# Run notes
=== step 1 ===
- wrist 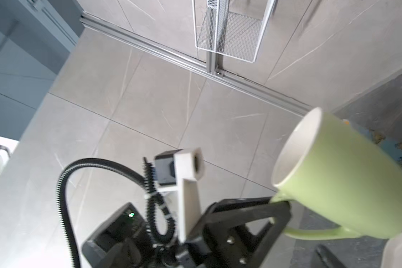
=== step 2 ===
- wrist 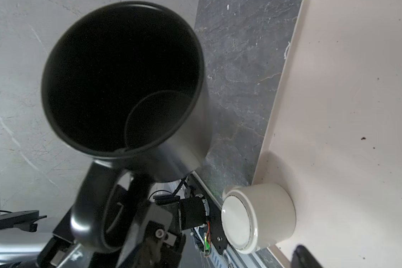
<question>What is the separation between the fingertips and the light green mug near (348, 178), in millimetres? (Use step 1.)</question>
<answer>Approximately 145 millimeters.</answer>
